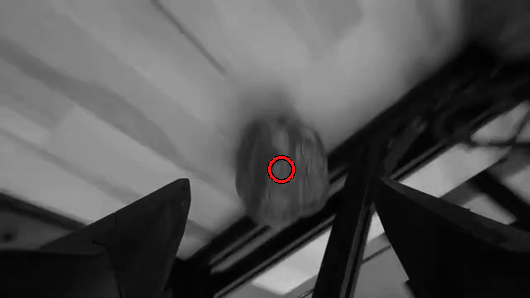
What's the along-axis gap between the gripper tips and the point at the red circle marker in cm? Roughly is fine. About 8 centimeters.
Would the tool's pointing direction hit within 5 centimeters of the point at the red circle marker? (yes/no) Yes.
